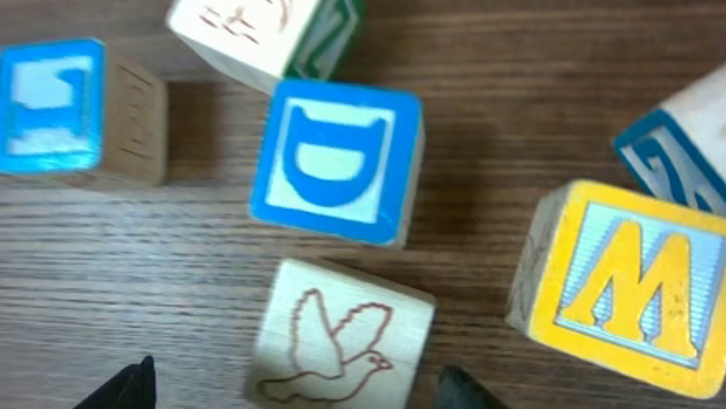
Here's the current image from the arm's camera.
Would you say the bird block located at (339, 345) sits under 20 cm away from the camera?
yes
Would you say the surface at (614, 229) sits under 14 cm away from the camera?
yes
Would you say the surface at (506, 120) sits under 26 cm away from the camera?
yes
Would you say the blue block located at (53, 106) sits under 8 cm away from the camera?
no
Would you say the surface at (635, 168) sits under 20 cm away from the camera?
yes
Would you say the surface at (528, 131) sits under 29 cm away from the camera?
yes
